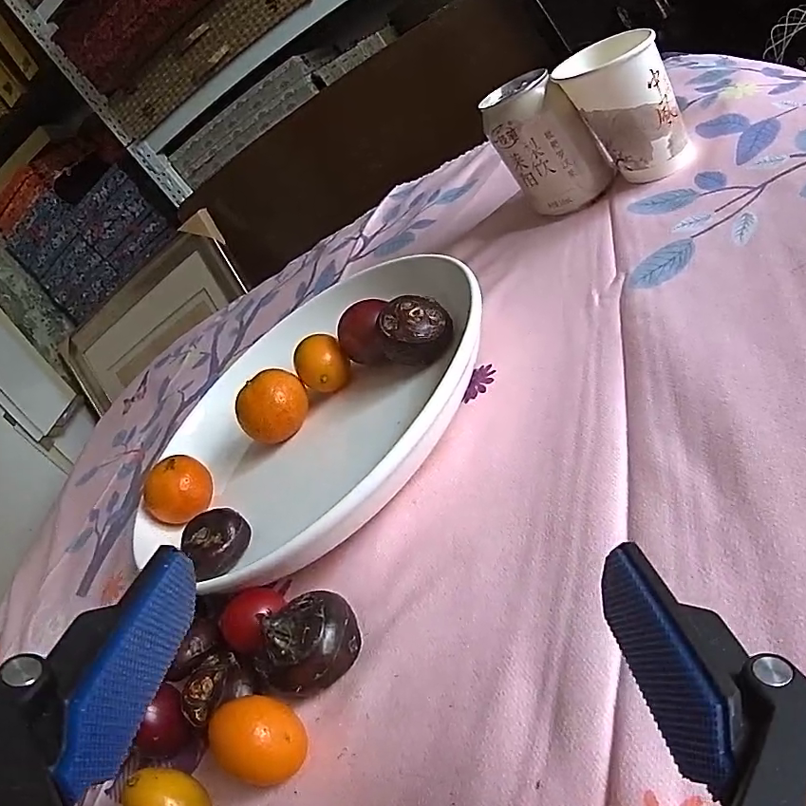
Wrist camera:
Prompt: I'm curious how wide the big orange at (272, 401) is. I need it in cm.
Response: 4.6

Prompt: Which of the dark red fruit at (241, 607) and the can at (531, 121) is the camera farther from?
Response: can

